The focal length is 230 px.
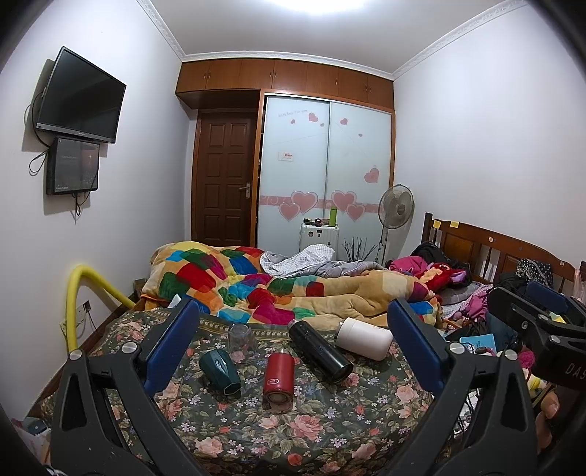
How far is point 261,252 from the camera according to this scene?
134.3cm

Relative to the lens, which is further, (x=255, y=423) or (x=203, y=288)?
(x=203, y=288)

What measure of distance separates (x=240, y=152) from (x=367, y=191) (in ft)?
5.424

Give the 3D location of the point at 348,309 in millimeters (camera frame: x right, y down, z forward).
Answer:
(213, 288, 833)

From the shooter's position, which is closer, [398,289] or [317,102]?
[398,289]

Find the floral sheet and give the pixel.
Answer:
[293, 432]

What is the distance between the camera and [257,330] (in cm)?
69.9

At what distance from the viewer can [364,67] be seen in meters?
1.988

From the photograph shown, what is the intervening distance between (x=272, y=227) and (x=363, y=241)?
1017mm

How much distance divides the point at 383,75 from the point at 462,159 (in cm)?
158.6

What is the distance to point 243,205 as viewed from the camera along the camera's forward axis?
9.353 ft

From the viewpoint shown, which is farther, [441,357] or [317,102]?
[317,102]

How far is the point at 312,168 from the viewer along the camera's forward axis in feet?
7.455

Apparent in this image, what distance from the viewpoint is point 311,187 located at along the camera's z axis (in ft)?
7.586

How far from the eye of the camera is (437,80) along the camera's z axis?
4.289ft

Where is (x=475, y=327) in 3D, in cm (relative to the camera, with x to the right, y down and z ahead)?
(82.2, 41.5, 70.2)

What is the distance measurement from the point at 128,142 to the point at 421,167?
252.3 centimetres

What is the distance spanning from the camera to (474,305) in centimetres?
83.0
